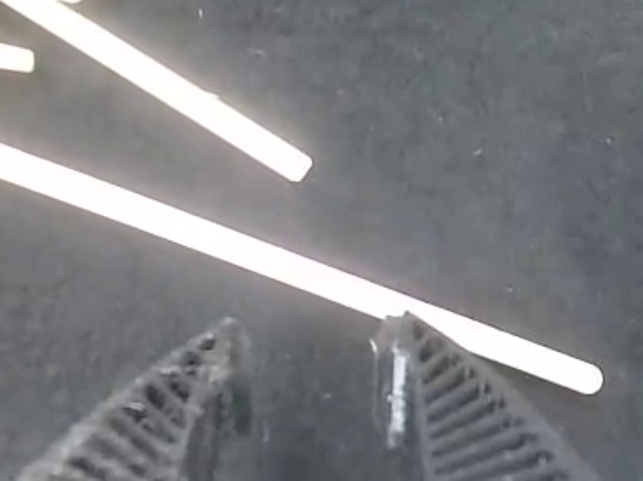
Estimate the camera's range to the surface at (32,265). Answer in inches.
about 5.7 in
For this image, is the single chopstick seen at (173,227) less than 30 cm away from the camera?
yes
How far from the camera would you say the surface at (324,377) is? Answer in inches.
about 5.9 in
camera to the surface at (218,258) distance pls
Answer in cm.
about 15.1 cm
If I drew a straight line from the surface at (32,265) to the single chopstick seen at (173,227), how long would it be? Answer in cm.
about 2.6 cm
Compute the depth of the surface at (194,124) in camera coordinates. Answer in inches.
about 6.1 in
